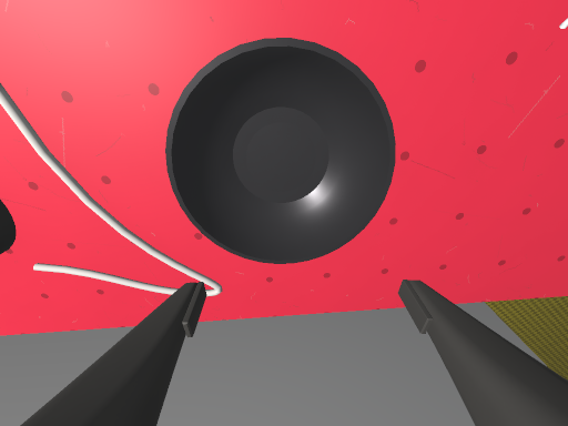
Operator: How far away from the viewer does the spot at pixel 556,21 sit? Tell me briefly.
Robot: Maybe 129 mm.
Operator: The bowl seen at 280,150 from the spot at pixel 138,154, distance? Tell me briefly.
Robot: Straight line: 99 mm.
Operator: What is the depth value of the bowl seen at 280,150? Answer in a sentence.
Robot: The camera is 155 mm from the bowl seen at 280,150.
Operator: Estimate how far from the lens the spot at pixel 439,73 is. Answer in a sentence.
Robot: The camera is 139 mm from the spot at pixel 439,73.
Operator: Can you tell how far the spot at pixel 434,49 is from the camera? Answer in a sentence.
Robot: It's 133 mm away.
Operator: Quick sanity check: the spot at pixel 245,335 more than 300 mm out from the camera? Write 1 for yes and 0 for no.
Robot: 1
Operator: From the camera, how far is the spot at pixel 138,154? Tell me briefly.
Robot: 158 mm, roughly.
